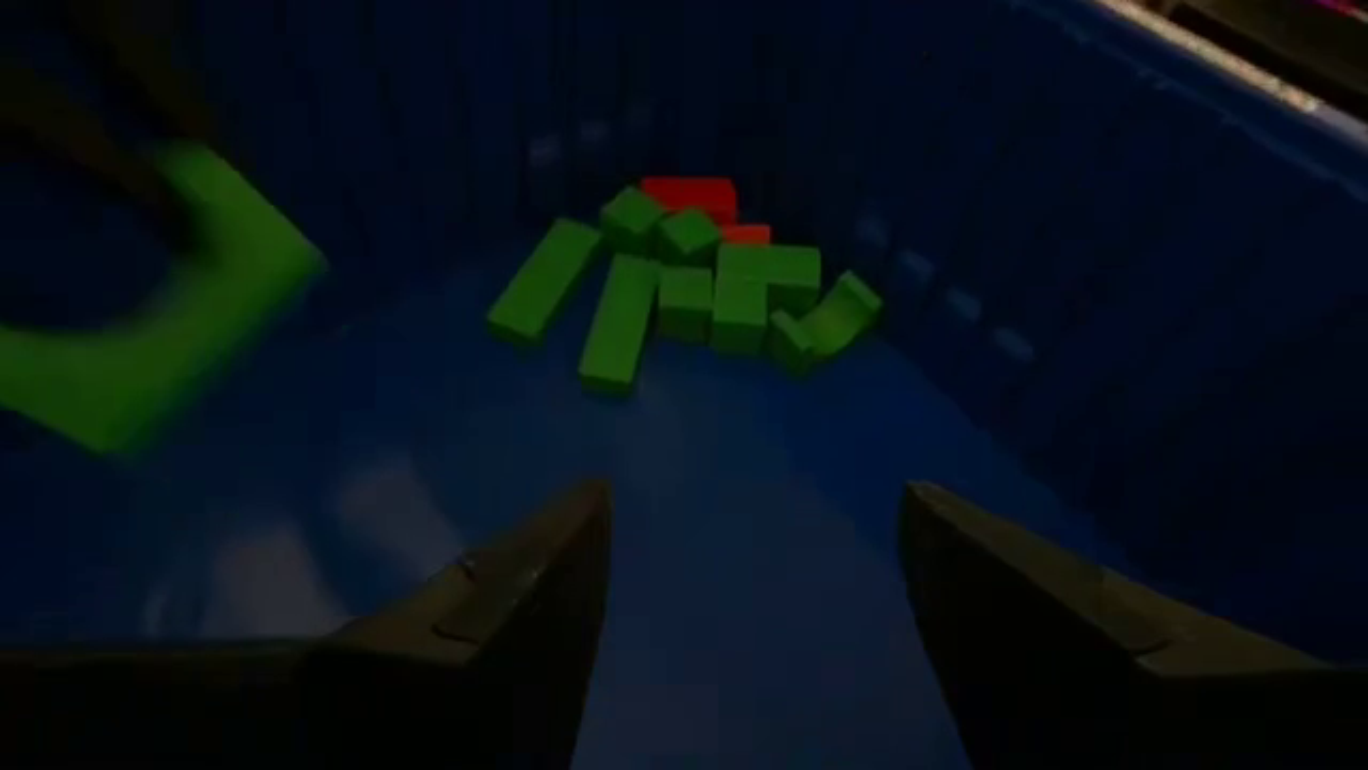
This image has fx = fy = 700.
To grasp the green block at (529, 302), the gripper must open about 32 millimeters.
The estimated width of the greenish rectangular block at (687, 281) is 30 millimeters.
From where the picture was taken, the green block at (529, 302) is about 385 millimeters away.
